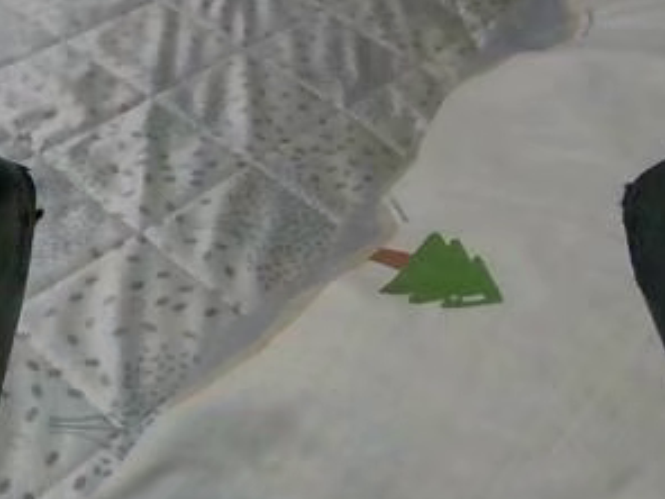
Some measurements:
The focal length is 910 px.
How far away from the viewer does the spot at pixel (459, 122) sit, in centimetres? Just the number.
47.5
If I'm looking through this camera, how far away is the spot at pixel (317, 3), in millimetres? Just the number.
740
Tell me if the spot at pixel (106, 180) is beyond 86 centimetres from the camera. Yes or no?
no
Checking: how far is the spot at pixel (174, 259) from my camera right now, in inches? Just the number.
21.0
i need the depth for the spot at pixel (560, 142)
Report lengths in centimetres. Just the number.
43.4
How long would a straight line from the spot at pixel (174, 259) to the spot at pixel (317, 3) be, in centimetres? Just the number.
30.4
